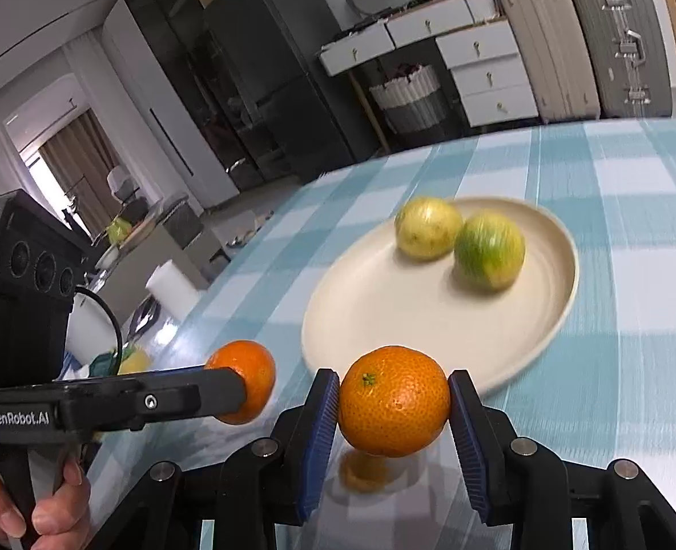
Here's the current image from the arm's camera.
Relative to the camera, pixel [375, 130] sits at a depth of 1.9 meters.
The estimated depth of pixel [320, 3] from the camera is 1.7 meters.
From the look of it, pixel [446, 80] is 1.5 meters from the camera.
Pixel [479, 132] lies at roughly 1.6 meters from the camera.
The photo places pixel [246, 206] at a depth of 2.7 meters.
